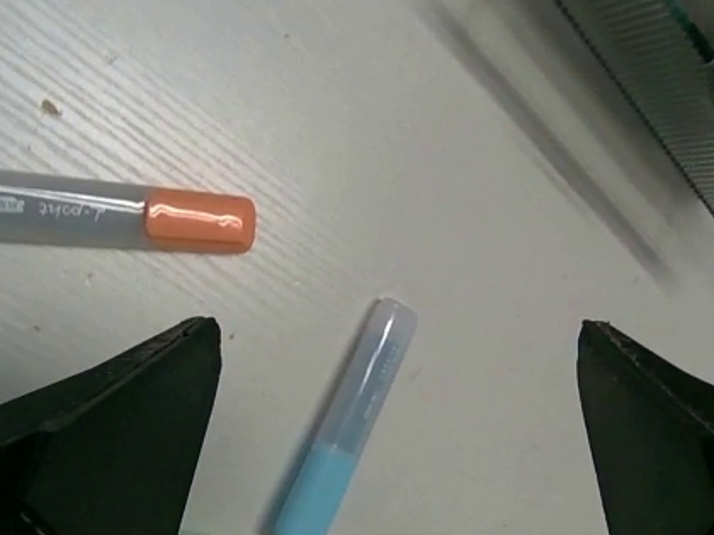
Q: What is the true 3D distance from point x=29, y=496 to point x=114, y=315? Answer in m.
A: 0.188
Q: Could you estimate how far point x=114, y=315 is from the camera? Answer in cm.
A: 26.4
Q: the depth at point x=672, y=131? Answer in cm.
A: 33.4
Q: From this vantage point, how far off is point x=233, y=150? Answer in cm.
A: 28.5
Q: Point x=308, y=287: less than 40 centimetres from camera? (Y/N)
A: Y
